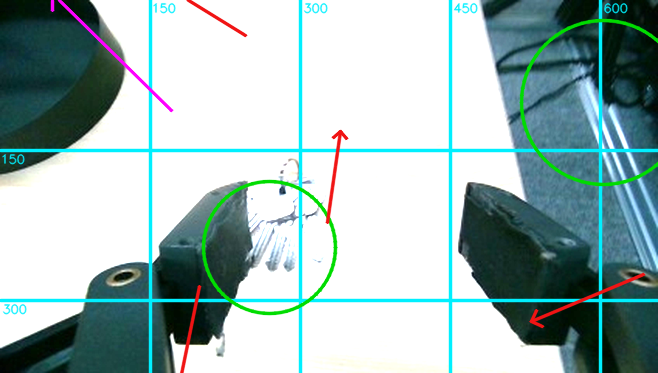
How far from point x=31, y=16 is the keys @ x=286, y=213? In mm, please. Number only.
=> 280
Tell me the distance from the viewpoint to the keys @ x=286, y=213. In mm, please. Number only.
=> 200
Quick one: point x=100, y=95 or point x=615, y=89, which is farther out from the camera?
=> point x=615, y=89
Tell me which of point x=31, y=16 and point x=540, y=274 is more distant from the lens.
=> point x=31, y=16
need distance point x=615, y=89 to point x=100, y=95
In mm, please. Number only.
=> 1430
